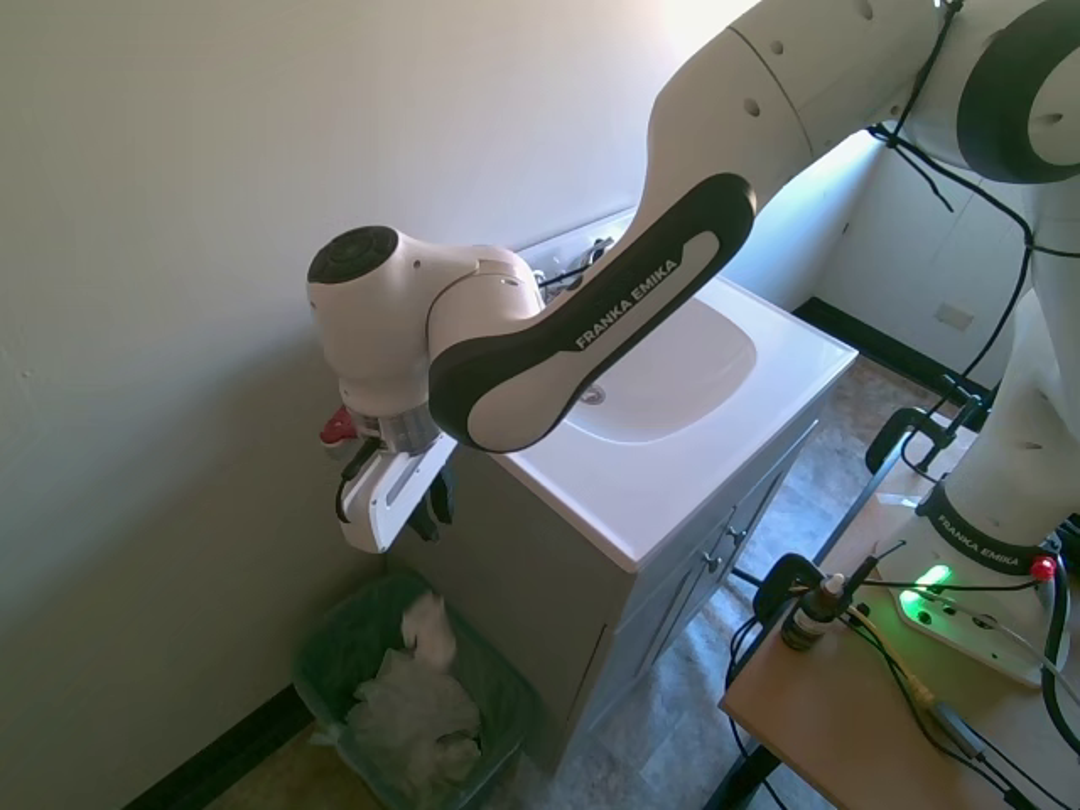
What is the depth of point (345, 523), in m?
0.566
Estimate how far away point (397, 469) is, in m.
0.576
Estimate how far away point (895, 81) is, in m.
0.415
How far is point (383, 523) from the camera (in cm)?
57.8
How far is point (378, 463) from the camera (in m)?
0.565
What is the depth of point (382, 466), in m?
0.562
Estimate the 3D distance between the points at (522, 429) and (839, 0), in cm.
32.6
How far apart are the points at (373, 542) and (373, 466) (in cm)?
6.7
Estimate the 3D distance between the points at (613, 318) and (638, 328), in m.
0.025
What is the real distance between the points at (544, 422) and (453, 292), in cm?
12.4
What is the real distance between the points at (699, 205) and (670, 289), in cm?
5.6
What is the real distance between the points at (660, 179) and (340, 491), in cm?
33.9
